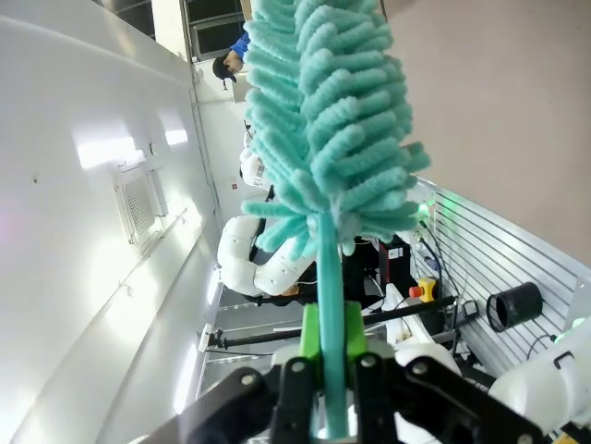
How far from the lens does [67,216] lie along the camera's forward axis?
1.946 meters

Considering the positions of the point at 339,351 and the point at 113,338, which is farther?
the point at 113,338

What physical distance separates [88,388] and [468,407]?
8.117 feet

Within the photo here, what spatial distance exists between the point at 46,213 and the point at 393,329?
2.036 metres

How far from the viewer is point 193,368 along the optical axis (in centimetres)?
378.7

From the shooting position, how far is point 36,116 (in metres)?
1.607

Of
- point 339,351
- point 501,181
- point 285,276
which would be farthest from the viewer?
point 285,276

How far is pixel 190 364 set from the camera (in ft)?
12.280

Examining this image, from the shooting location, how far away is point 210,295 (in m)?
5.059

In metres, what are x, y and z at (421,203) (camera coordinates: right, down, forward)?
(0.419, -0.084, 0.998)

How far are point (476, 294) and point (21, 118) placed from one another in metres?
2.337

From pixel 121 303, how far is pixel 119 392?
0.735 meters

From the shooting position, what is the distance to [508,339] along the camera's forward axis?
0.612 m

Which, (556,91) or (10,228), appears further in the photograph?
(10,228)

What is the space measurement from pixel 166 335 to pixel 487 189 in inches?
135.71

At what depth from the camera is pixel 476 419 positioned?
0.072 meters

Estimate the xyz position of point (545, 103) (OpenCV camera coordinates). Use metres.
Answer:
(0.306, -0.152, 0.294)

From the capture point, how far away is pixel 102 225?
239.0 cm

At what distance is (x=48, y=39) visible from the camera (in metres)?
1.620

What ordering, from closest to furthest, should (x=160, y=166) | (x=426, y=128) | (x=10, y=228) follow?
(x=426, y=128) < (x=10, y=228) < (x=160, y=166)

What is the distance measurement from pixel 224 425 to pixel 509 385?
0.367 m

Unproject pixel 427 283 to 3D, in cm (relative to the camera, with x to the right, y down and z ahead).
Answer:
(44.6, 16.9, 100.9)
